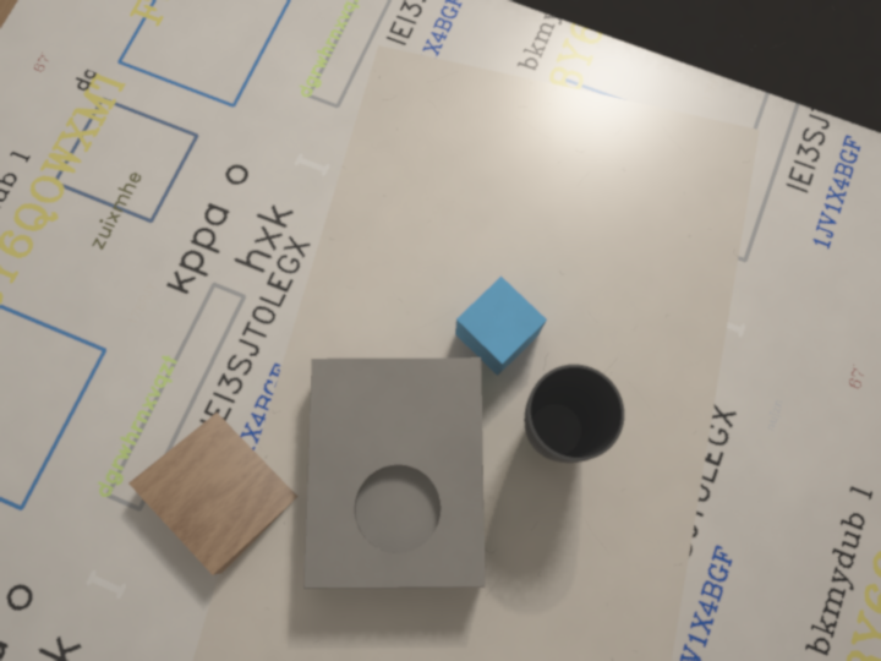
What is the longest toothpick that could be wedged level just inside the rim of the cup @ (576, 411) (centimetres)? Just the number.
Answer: 5
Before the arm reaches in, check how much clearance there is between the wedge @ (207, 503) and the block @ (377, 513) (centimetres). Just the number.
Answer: 1
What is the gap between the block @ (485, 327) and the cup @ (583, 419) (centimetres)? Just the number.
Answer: 3
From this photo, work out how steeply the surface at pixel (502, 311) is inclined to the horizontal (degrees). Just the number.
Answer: 0
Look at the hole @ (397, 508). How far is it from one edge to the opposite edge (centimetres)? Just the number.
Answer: 5
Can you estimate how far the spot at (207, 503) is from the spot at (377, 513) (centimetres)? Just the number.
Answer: 11
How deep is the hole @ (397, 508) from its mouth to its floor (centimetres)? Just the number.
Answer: 1
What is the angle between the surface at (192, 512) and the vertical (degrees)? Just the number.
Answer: 72
